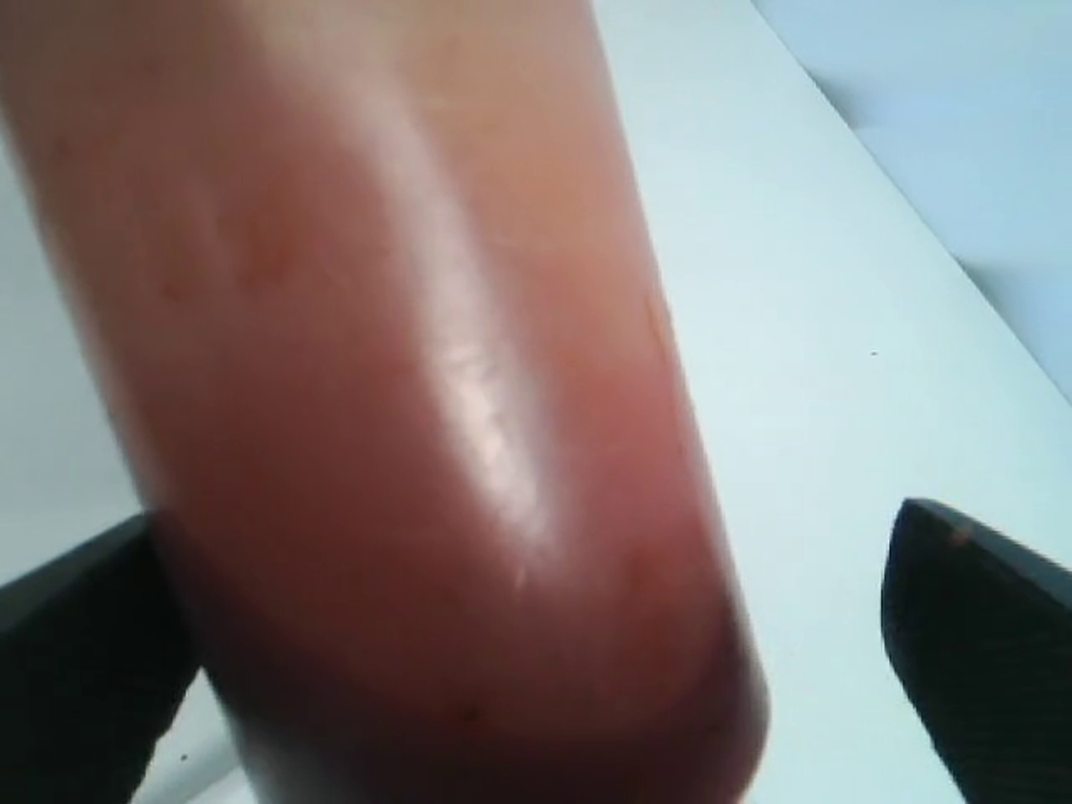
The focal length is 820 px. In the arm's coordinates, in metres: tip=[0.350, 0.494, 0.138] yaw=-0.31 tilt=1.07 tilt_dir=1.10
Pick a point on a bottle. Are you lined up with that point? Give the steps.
Bottle: pixel (344, 230)
Where the gripper would land if lowered vertically: (546, 600)
Offset right in the picture ≈ -0.038 m
Offset up in the picture ≈ 0.009 m
Picture right, in the arm's axes = (cos(yaw), sin(yaw)) = (cos(-0.31), sin(-0.31)) = (0.952, -0.305)
Picture up, in the arm's axes = (-sin(yaw), cos(yaw)) = (0.305, 0.952)
Move = offset right × picture right + offset up × picture up = -0.038 × (0.952, -0.305) + 0.009 × (0.305, 0.952) = (-0.033, 0.020) m
Target = tip + move = (0.350, 0.494) + (-0.033, 0.020) = (0.317, 0.514) m
Length of the move = √((-0.033)² + 0.020²) = 0.039 m
Lined up (within 0.02 m)? 0.039 ≥ 0.02, so no
